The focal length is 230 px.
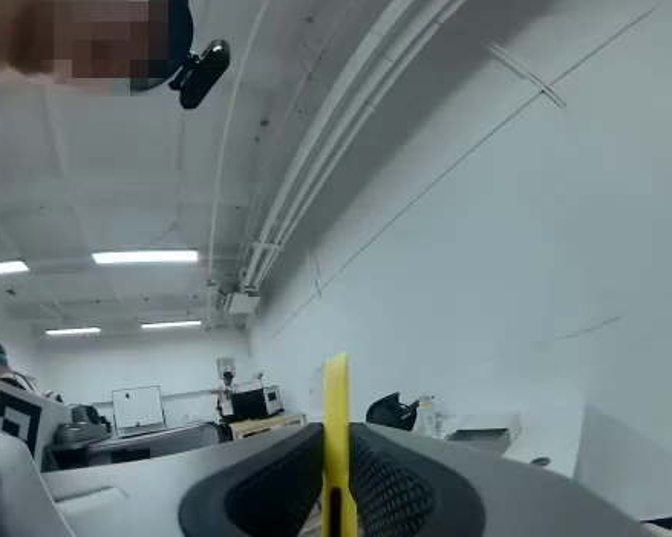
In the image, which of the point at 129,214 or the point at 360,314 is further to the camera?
the point at 129,214

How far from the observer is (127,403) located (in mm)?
3841

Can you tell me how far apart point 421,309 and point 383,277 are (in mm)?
424

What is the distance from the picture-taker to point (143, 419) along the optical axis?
12.613 ft

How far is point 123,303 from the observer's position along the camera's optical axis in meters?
4.03

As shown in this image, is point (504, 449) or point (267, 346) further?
point (267, 346)

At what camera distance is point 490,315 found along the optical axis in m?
1.04

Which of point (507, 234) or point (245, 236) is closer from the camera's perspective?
point (507, 234)

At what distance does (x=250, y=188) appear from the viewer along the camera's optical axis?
9.899 ft

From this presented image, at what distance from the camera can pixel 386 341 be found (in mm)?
1671

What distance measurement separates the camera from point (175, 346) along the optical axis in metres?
5.09

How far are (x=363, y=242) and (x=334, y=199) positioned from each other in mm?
701

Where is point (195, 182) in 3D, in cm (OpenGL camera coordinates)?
(-173.7, 112.4, -262.3)

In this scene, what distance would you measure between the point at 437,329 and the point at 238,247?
11.612 ft

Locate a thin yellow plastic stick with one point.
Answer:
(336,445)

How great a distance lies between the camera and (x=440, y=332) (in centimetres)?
128.9

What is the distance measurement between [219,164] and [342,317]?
1.76 meters

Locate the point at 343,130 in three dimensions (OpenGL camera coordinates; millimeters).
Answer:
(52, 968, -1547)
